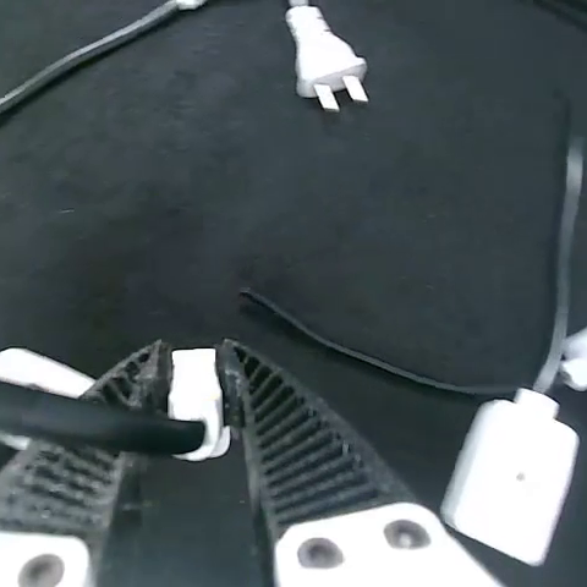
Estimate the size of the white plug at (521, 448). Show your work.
Real size ≈ 5.6 cm
Edge pixels: (489, 545), (540, 394)
Size in pixels = √((540 − 489)² + (545 − 394)²) = 159 px
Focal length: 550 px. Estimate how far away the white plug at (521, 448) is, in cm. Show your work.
Distance from the camera = focal length × real size / size in pixels = 550 × 5.6 / 159 = 19.4 cm
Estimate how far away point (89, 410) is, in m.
0.084
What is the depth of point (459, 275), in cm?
22.4
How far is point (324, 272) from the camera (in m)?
0.225
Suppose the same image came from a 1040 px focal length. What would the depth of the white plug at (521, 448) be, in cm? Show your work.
Distance from the camera = focal length × real size / size in pixels = 1040 × 5.6 / 159 = 36.6 cm
